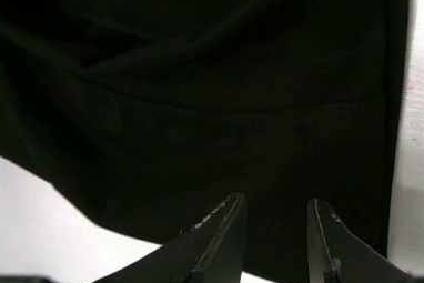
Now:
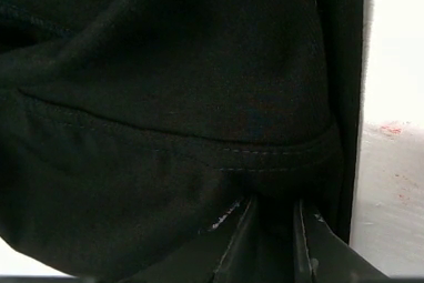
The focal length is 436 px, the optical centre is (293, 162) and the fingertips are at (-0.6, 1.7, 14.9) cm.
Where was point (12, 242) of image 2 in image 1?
[96, 219]
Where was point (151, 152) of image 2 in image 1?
[230, 131]
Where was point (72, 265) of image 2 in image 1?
[149, 234]
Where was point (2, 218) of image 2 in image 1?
[88, 201]
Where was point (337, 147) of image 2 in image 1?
[382, 111]
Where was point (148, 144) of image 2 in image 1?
[228, 125]
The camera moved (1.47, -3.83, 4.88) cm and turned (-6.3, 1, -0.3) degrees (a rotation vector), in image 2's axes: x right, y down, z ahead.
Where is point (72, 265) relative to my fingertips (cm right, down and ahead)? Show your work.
Same point in image 1: (149, 234)
Lens distortion: small
Without the rotation = (149, 234) rotated by (6.3, -1, 0.3) degrees = (142, 185)
Shift in y = 185 - 265 = -80 px
Pixels from centre = 185 - 162 = 23 px
Depth = (focal length · move down - pixels from centre · move ahead) / shift = (436 · (-3.83) - 23 · 4.88) / (-80) = (-1669.88 - 112.24) / (-80) = -1782.12 / (-80) = 22.3 cm
Right of the camera ≈ -11.5 cm
Down from the camera ≈ 5.3 cm
From the fingertips = (right, down, depth) - fingertips = (-11.5, 5.3, 22.3) - (-0.6, 1.7, 14.9) = (-10.9, 3.6, 7.4) cm
Between the fingers? no
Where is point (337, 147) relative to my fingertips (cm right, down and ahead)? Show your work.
Same point in image 1: (382, 111)
Lens distortion: small
Without the rotation = (382, 111) rotated by (6.3, -1, 0.3) degrees = (376, 62)
Shift in y = 62 - 147 = -85 px
Pixels from centre = 62 - 162 = -100 px
Depth = (focal length · move down - pixels from centre · move ahead) / shift = (436 · (-3.83) - (-100) · 4.88) / (-85) = (-1669.88 - (-488)) / (-85) = -1181.88 / (-85) = 13.9 cm
Right of the camera = (x - centre x) · depth / focal length = (337 - 293) · 13.9 / 436 = 1.4 cm
Down from the camera = (y - centre y) · depth / focal length = (147 - 162) · 13.9 / 436 = -0.5 cm
From the fingertips = (right, down, depth) - fingertips = (1.4, -0.5, 13.9) - (-0.6, 1.7, 14.9) = (2.0, -2.2, -1.0) cm
Between the fingers? no
